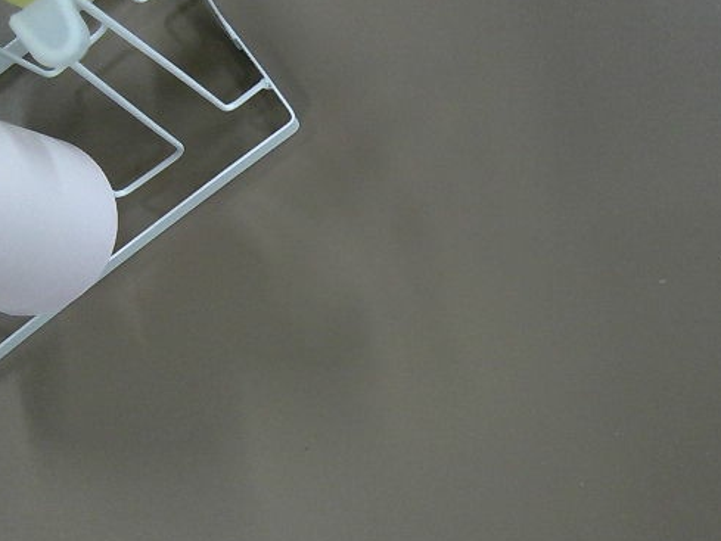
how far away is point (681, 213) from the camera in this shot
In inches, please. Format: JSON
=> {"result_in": 13.7}
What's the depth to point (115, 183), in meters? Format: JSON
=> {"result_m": 0.372}
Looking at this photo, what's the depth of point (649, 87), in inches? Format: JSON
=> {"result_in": 14.0}
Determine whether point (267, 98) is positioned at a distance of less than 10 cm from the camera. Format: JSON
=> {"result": false}
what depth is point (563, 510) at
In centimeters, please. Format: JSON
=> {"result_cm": 33.9}
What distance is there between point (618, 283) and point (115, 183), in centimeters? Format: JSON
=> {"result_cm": 27.0}
